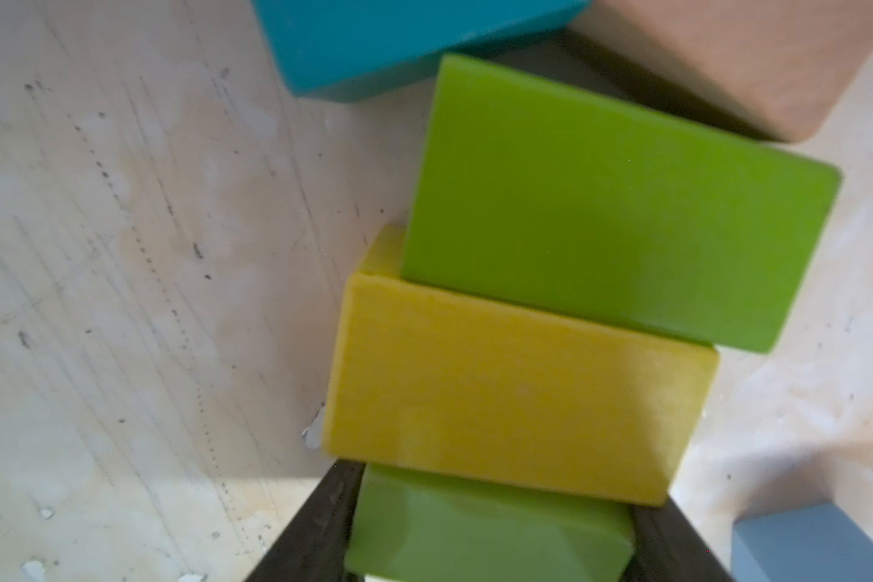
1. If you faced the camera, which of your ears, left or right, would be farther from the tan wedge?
right
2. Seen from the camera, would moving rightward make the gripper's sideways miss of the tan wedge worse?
no
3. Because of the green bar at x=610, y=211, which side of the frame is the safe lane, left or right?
left
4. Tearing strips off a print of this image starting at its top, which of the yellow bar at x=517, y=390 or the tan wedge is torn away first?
the tan wedge
